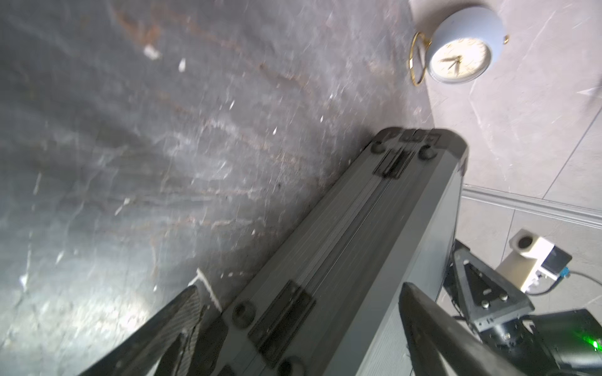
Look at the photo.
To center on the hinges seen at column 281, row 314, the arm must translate left.
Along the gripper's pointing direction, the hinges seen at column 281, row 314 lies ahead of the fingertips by 30 mm.
